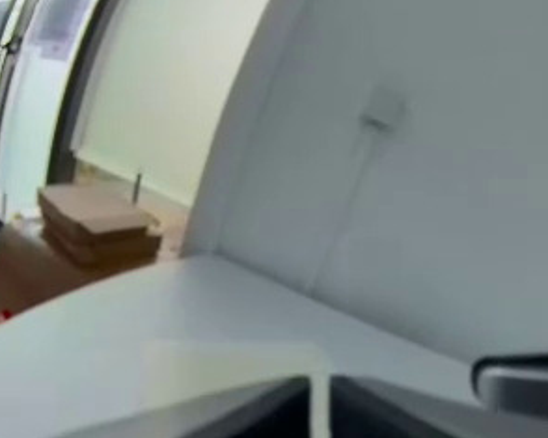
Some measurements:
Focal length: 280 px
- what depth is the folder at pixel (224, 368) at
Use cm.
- 29.8 centimetres
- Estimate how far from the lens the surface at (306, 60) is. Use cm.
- 65.2 centimetres
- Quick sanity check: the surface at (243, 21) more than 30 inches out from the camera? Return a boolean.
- true
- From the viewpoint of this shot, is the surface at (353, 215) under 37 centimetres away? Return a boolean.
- false
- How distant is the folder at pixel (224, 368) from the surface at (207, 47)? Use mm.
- 1168 millimetres
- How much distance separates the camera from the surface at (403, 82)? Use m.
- 0.597 metres
